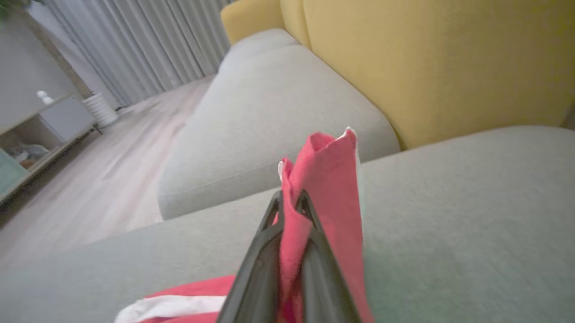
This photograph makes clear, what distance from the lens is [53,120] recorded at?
192.6 cm

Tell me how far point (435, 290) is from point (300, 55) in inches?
39.87

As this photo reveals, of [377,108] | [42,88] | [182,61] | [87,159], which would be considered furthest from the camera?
[182,61]

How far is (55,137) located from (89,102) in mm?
717

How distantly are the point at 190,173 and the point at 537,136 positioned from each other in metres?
0.577

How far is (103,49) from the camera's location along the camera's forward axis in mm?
2793

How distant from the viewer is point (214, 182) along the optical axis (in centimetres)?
45.9

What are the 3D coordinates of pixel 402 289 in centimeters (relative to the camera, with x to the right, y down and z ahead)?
(9.0, 8.6, 17.3)

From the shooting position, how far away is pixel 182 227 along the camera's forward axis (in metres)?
0.321

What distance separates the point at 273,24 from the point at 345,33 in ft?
6.296

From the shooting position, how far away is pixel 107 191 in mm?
1345

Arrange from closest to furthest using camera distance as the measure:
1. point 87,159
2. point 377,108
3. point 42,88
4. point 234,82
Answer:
point 377,108
point 234,82
point 87,159
point 42,88

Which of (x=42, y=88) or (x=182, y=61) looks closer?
(x=42, y=88)

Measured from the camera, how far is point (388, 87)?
0.467 metres

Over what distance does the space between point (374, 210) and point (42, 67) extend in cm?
361.4

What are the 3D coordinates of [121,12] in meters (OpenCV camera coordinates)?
(-2.043, -2.056, 2.601)

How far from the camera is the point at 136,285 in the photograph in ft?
0.828

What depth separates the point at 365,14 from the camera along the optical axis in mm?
479

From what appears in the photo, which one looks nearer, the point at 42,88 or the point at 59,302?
the point at 59,302

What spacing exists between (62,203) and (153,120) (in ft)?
3.641

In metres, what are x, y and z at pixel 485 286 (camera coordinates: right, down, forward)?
(0.147, 0.079, 0.159)

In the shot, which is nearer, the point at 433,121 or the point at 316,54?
the point at 433,121

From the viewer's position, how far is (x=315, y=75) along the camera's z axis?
0.703 metres
